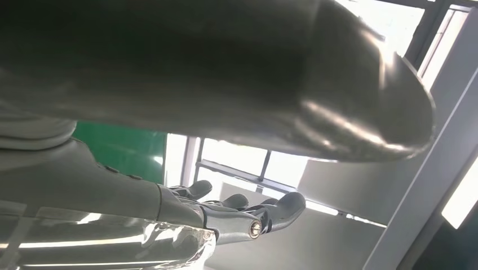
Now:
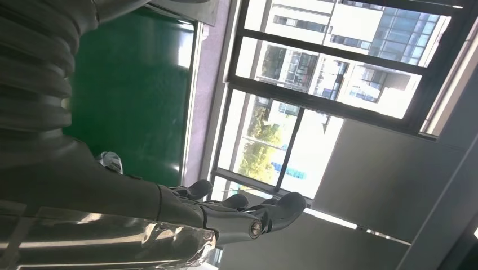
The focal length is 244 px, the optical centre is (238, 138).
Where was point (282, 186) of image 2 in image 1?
[265, 176]
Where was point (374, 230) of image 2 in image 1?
[353, 215]
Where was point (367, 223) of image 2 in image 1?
[348, 208]
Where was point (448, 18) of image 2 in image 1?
[422, 10]
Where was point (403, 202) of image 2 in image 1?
[380, 187]
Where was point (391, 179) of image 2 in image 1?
[369, 166]
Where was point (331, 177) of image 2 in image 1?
[313, 165]
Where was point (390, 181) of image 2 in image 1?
[368, 168]
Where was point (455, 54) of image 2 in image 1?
[427, 46]
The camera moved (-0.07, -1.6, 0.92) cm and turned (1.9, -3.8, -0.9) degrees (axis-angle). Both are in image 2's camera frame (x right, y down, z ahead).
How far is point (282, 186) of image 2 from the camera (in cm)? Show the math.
Same point in image 1: (265, 176)
Lens distortion: small
With the camera's turn undone = (265, 176) rotated by (-1.9, 3.8, 0.9) degrees = (281, 185)
Disparity in x = 281 − 282 = -1 px, too small to triangulate
Estimated depth ≈ 345.2 cm
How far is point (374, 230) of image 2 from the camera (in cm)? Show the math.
Same point in image 1: (353, 215)
Lens distortion: small
With the camera's turn undone = (353, 215) rotated by (-1.9, 3.8, 0.9) degrees = (374, 229)
Disparity in y = 229 − 230 = -1 px, too small to triangulate
Estimated depth ≈ 309.1 cm
